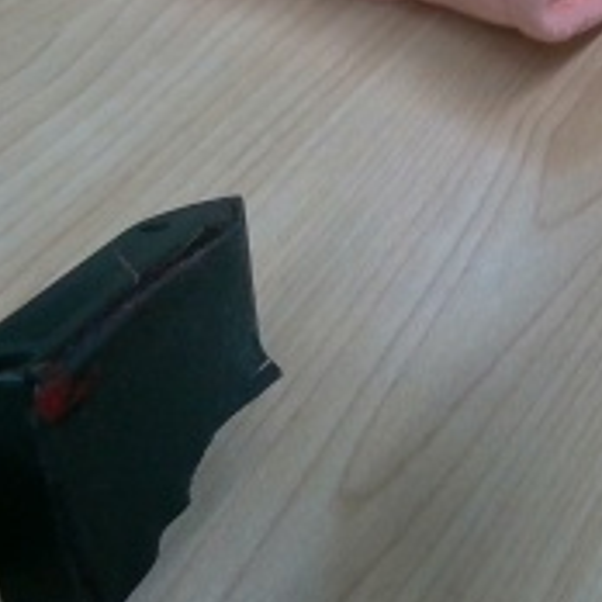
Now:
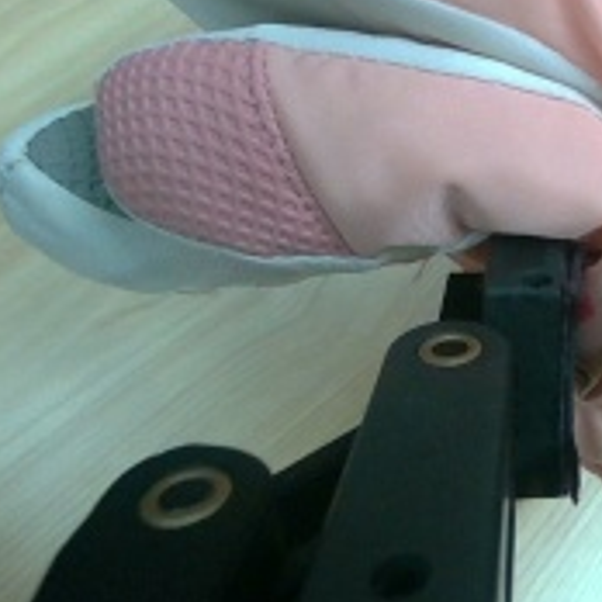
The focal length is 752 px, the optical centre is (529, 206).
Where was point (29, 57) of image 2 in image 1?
out of view
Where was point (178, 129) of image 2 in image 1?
moved
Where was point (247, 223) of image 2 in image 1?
moved
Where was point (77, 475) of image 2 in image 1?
out of view
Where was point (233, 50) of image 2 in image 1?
moved
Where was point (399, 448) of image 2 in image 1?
on the gripper
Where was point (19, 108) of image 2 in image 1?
out of view
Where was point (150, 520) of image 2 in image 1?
on the gripper
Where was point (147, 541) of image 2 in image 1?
on the gripper
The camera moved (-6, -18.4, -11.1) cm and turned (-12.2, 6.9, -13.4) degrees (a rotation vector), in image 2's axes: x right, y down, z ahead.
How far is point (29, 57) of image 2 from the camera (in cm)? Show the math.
Match in image 1: out of view, so can't triangulate
Depth ≈ 29.2 cm
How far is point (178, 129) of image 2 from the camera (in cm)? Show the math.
Match in image 1: it moved, so can't triangulate
Depth ≈ 7.7 cm
